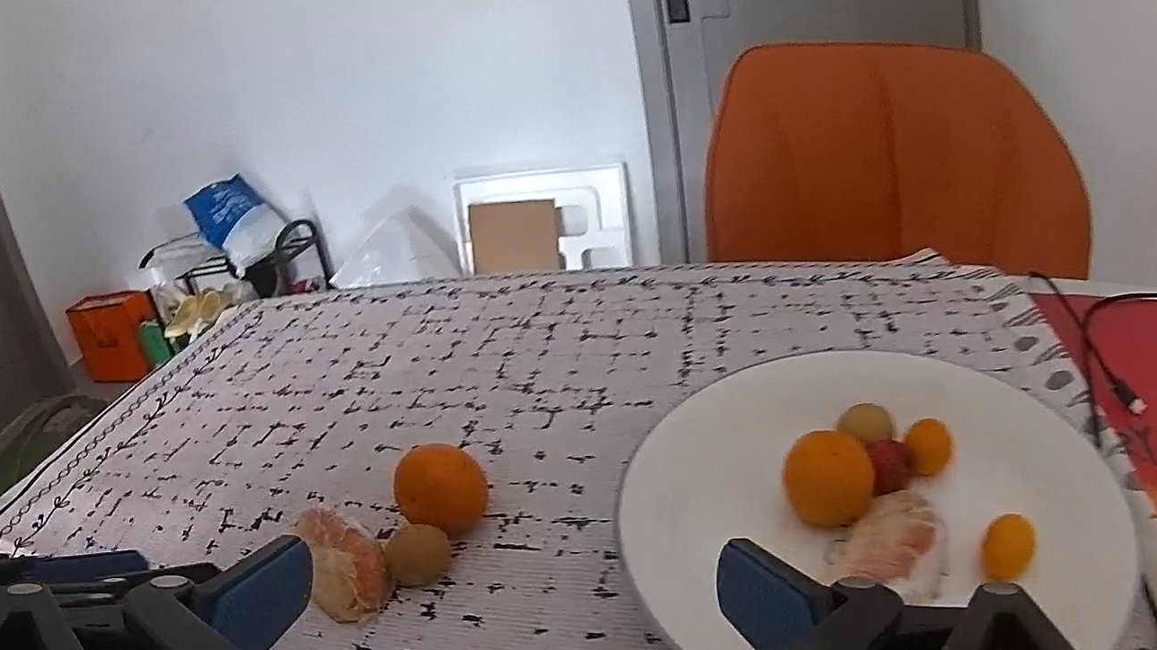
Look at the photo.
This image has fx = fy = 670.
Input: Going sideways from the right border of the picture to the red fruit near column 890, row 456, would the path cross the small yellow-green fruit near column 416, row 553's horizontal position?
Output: no
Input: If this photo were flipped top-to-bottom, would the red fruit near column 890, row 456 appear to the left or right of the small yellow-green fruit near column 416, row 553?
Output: right
